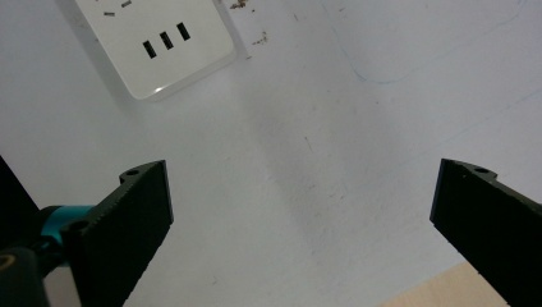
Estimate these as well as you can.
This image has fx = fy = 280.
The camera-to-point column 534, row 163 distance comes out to 0.26m.
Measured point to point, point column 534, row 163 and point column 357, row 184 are 0.17m apart.
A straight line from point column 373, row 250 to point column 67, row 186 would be 0.28m long.
